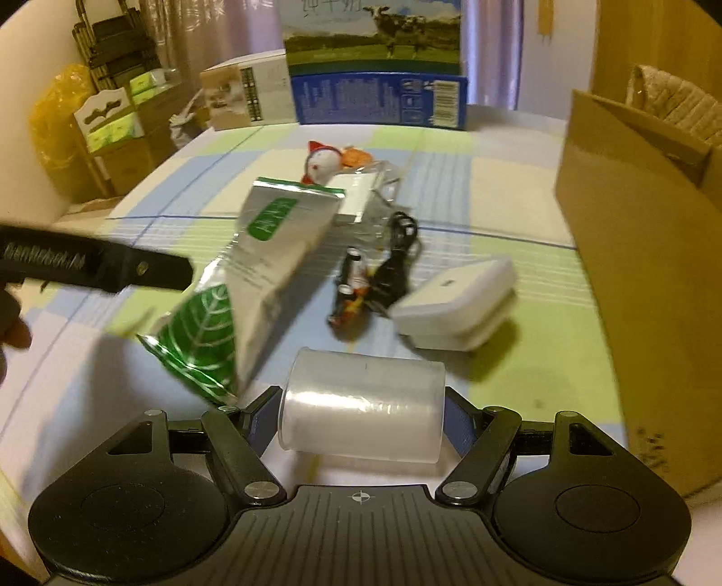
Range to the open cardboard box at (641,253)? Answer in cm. 15.0
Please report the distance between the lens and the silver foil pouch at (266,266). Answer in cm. 21.0
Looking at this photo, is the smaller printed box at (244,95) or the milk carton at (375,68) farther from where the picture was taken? smaller printed box
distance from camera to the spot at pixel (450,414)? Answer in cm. 11.8
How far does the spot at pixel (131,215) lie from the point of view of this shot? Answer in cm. 37.5
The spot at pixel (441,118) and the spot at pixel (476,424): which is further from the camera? spot at pixel (441,118)
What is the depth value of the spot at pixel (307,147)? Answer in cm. 44.2
